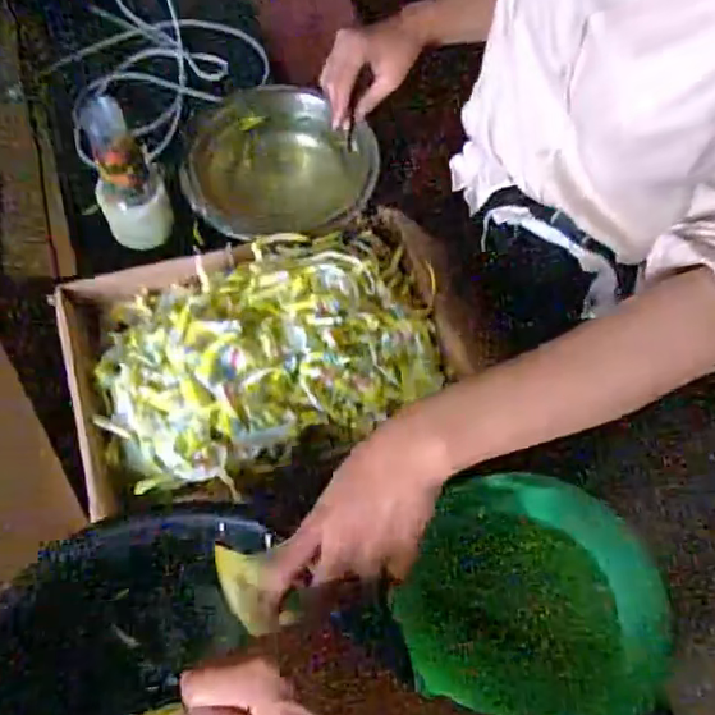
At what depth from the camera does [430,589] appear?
0.397 meters

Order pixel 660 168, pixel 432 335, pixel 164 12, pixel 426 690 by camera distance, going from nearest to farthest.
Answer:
pixel 426 690, pixel 660 168, pixel 432 335, pixel 164 12

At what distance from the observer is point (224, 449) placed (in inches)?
24.79

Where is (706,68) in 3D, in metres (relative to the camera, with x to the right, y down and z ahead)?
(0.239, -0.198, 0.511)

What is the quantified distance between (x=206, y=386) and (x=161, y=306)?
0.147m

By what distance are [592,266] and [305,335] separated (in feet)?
0.933

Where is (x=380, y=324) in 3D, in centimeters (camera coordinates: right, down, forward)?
(2.1, -3.0, 67.9)

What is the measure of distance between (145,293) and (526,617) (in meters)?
0.494

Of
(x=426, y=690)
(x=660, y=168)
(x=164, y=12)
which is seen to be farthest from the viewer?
(x=164, y=12)

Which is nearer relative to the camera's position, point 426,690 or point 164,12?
point 426,690

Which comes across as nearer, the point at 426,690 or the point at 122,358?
the point at 426,690

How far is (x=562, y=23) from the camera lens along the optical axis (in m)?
0.587

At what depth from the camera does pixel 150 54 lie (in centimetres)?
104.7

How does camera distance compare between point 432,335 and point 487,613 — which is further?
point 432,335

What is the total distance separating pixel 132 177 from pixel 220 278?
18.1cm

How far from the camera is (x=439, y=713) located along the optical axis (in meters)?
0.377

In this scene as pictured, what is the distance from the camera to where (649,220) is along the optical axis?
601 mm

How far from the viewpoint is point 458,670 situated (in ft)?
1.265

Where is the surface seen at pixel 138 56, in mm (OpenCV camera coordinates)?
(-307, -422, 1040)

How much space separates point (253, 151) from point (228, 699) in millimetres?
696

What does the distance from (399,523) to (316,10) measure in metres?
0.996

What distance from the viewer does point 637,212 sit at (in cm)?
60.5

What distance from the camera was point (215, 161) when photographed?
892 mm
